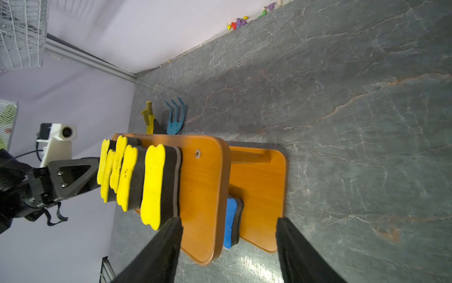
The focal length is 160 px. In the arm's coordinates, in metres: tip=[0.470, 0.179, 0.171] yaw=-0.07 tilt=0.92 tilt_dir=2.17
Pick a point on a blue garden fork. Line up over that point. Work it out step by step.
Blue garden fork: pixel (175, 125)
Spot straight below the gripper: (301, 198)
Error right in the image: about -0.307 m
Error up in the image: about 0.150 m
Image right, in the arm's axes = (cos(yaw), sin(yaw)) = (cos(-0.07), sin(-0.07)) = (0.998, -0.070)
Image up, in the arm's axes = (-sin(yaw), cos(yaw)) = (0.070, 0.998)
Move = error right * image right + error up * image up = -0.307 * (0.998, -0.070) + 0.150 * (0.070, 0.998) = (-0.296, 0.171) m
Target = tip + move = (0.470, 0.179) + (-0.296, 0.171) = (0.174, 0.350) m
Length of the move = sqrt((-0.296)^2 + 0.171^2) = 0.342 m
Lined up before moving (within 0.02 m)? 0.342 >= 0.02, so no
